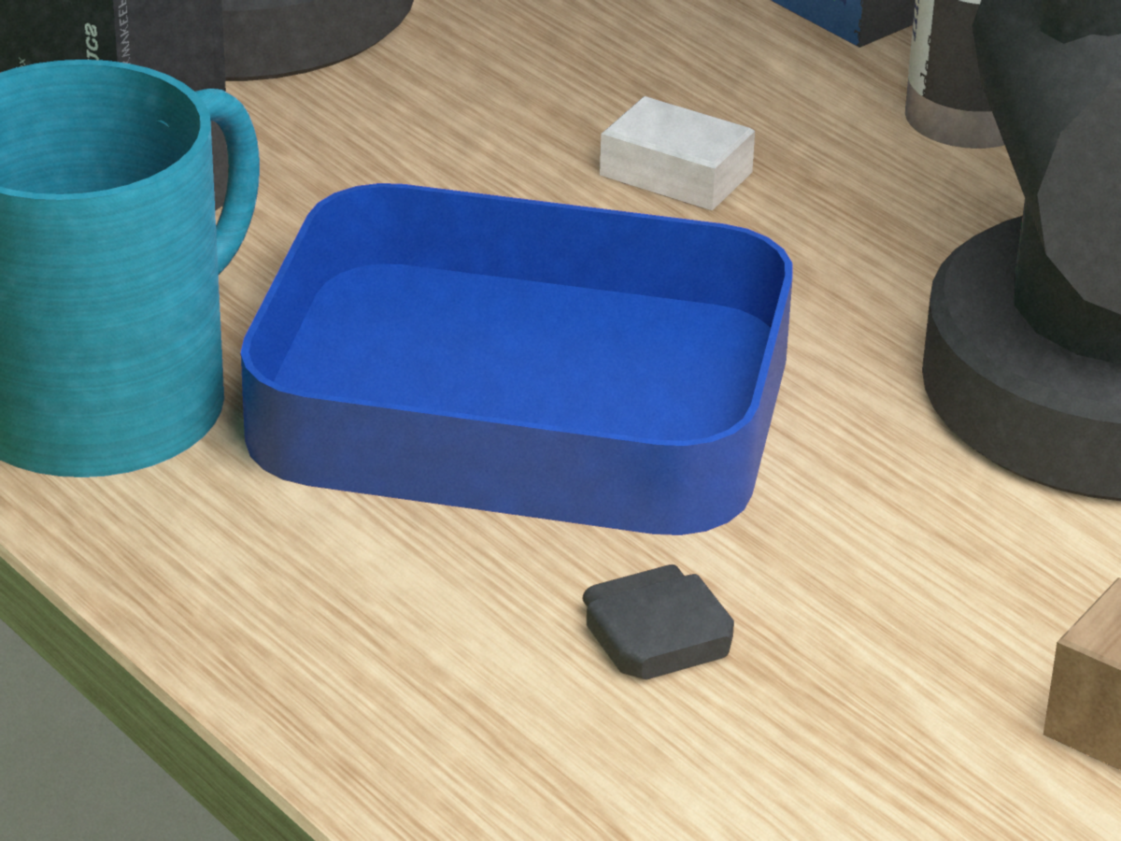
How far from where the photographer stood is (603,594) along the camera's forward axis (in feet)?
2.883

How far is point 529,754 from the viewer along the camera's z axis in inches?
32.92

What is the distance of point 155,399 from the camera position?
92.6 cm

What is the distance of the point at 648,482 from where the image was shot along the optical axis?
0.906 m

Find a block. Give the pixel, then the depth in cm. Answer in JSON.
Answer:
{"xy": [676, 153], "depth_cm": 105.9}

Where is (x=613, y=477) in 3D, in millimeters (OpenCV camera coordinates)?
(15, 16, 907)

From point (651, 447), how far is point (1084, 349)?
13.9 centimetres

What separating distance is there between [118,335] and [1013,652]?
0.274 meters

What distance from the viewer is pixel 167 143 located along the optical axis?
94.6 centimetres

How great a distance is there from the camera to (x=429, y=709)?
850 millimetres

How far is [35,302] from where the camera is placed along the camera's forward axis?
35.34 inches

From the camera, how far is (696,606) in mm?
873

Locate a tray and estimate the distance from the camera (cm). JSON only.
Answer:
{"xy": [520, 353], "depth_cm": 98.7}

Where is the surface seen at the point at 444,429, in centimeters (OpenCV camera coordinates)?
(-3.4, 0.3, 91.0)

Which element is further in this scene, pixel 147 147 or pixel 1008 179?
pixel 1008 179

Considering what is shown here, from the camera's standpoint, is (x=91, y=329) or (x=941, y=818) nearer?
(x=941, y=818)

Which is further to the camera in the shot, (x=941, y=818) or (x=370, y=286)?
(x=370, y=286)

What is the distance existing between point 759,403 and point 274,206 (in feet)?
0.734

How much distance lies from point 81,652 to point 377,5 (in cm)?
34.4
